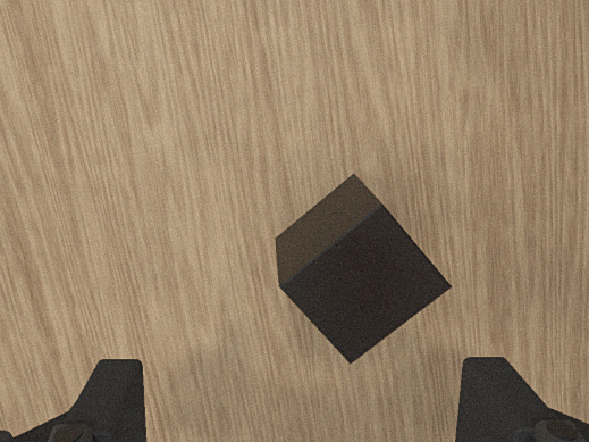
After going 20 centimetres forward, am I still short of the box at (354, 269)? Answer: No
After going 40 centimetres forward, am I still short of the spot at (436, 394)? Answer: No
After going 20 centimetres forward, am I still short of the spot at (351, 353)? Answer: No
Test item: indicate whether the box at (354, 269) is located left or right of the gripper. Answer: Hmm, right.
